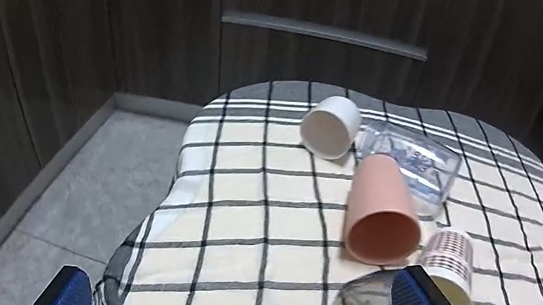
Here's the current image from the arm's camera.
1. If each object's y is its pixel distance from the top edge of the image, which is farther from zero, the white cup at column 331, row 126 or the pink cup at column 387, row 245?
the pink cup
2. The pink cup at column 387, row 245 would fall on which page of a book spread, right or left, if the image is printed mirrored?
left
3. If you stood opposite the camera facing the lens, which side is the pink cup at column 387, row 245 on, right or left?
left
